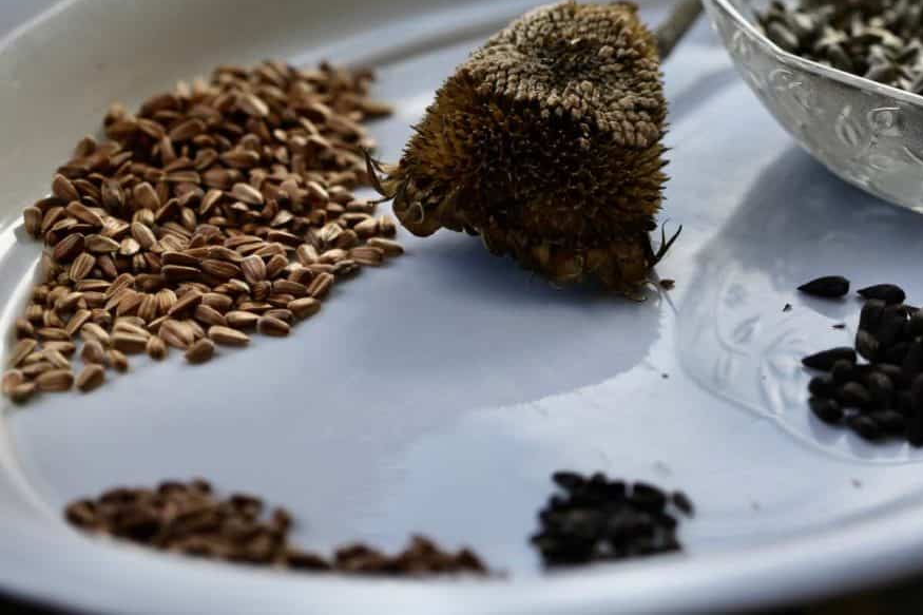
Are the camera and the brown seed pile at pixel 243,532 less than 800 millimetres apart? yes
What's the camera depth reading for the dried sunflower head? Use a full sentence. The photo places the dried sunflower head at a depth of 530 millimetres.
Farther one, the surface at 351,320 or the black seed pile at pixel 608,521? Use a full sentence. Out of the surface at 351,320 and the black seed pile at pixel 608,521, the one further from the camera is the surface at 351,320.
